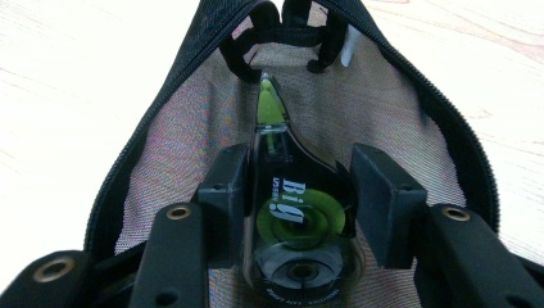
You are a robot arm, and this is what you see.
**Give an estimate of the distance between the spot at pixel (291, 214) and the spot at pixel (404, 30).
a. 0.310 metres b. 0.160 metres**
b

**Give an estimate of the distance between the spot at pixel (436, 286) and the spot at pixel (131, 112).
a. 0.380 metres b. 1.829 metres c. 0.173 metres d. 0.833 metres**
c

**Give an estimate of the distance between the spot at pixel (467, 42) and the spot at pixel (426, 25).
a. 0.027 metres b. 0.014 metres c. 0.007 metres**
a

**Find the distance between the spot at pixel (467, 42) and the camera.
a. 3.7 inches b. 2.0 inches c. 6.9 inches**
c

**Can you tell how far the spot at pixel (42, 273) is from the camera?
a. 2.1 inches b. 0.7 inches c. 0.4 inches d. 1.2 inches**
a

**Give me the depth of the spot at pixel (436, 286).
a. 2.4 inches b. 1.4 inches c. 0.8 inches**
a

